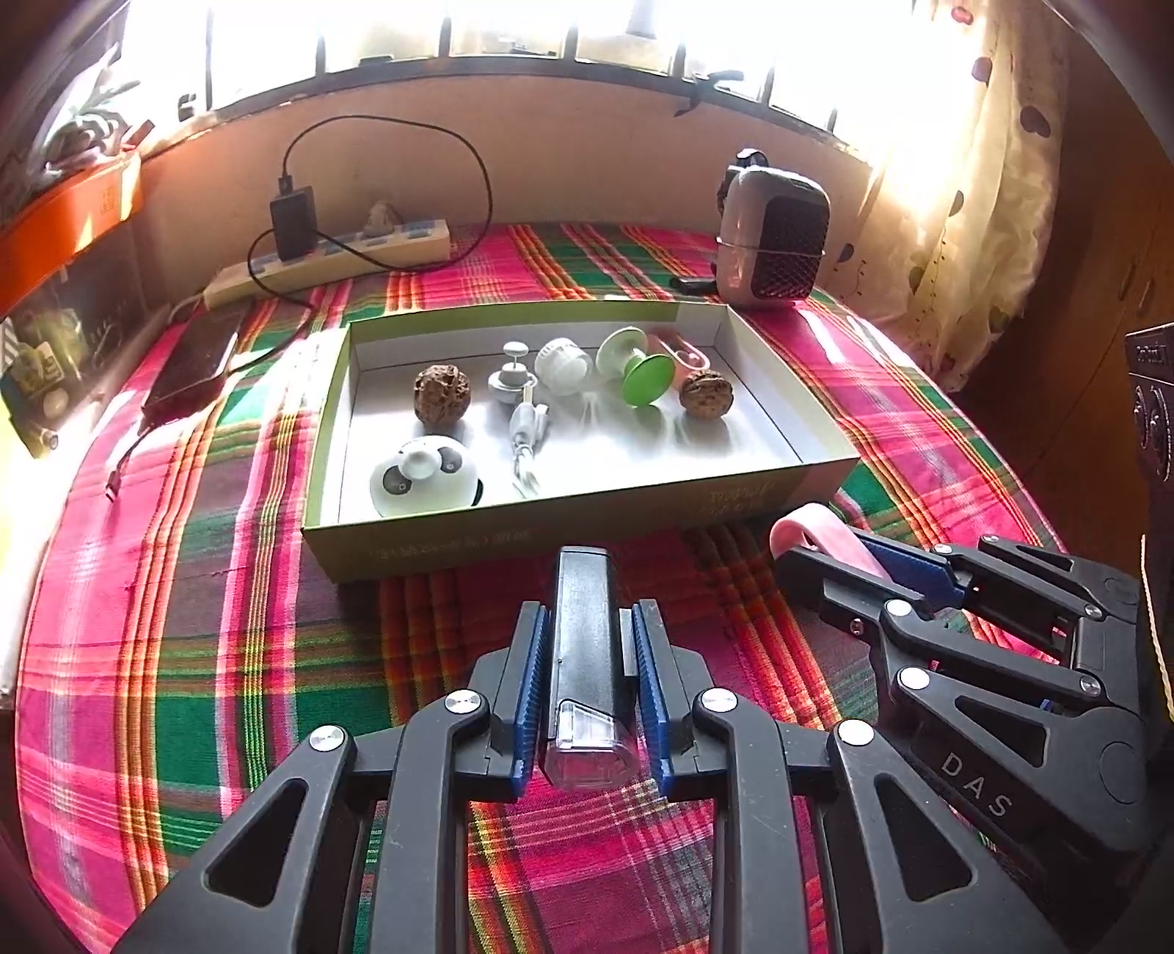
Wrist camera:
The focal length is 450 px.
I need to know whether the white round cap near <563, 364> is narrow enough for fingers that open to 8 cm. Is it? (yes/no)
Answer: Yes.
The black bar-shaped light doesn't move. Which direction in the frame, up or down, does the green-and-white spool have to travel to reach it?
Answer: Down.
Which is it in the photo: is the green-and-white spool to the left or to the right of the panda toy?
Answer: Right.
Does the panda toy lie closer to the camera than the black bar-shaped light, or farther from it?
Answer: Farther.
vertically in the picture, does the black bar-shaped light go down or up to reach the panda toy?
Answer: Up.
Please state how far the open green-edged box near <573, 514> has to travel left/right, up/down and forward/back, in directions relative to the camera, to get to the panda toy near <422, 478>. (Unit: cm)
Answer: Left by 6.0 cm / up by 1.3 cm / forward by 1.1 cm.
